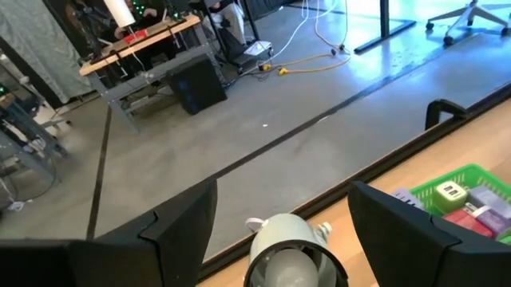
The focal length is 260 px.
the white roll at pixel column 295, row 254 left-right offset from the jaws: right 3.1 cm
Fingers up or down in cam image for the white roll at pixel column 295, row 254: down
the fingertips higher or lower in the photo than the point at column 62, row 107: lower
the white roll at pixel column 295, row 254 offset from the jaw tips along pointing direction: 13.3 cm
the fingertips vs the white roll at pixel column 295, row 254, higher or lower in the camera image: higher
